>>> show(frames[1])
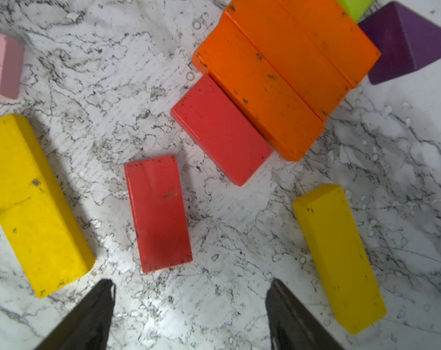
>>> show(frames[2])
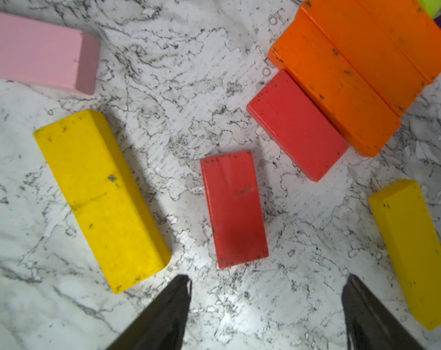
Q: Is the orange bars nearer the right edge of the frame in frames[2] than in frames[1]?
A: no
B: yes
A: B: yes
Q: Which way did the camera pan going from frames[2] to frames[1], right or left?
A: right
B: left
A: A: right
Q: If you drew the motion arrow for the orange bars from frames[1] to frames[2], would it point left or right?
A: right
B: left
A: A: right
